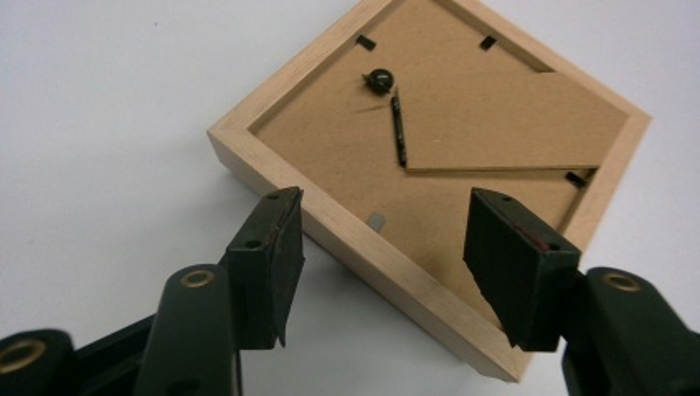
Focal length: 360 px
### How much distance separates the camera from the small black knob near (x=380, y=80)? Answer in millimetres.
roughly 132 mm

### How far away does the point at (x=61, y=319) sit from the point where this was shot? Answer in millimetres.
roughly 114 mm

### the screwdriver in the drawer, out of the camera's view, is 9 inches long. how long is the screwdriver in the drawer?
the screwdriver in the drawer is 9 inches long.

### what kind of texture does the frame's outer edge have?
light wood grain

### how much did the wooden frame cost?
can't tell from the photo

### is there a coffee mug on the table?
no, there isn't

